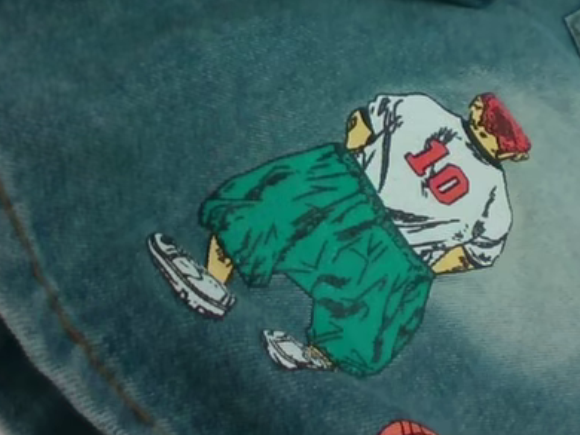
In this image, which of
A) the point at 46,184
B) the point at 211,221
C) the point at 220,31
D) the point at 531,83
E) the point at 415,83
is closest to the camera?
the point at 46,184

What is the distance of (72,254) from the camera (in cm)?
18.9

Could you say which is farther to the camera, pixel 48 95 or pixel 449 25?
pixel 449 25

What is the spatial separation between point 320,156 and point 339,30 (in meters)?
0.05

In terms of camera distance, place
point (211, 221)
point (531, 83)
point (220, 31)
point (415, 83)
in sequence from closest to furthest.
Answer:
point (211, 221) → point (220, 31) → point (415, 83) → point (531, 83)

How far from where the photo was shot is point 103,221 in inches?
7.73

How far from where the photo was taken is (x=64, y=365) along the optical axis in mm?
180

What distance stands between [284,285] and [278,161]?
36 mm

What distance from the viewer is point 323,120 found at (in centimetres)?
25.5

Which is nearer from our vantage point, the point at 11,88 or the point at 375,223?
the point at 11,88

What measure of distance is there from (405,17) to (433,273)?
9.2 cm

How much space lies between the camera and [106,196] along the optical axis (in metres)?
0.20

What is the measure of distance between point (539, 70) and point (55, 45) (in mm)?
192

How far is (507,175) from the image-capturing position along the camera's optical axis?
0.30 metres

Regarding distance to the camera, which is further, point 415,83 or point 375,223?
point 415,83

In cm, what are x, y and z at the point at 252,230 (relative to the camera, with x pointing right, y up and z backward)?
(-0.9, -0.3, -22.2)

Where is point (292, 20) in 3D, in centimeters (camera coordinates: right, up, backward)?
(0.1, 5.8, -26.2)

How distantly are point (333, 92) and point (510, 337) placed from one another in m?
0.09

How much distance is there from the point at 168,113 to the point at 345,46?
0.247 ft

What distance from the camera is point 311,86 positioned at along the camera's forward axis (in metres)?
0.26

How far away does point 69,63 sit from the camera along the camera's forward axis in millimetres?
208

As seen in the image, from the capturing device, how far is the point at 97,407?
0.592 feet

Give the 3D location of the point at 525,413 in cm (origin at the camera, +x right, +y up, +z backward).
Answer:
(6.4, -5.4, -25.1)
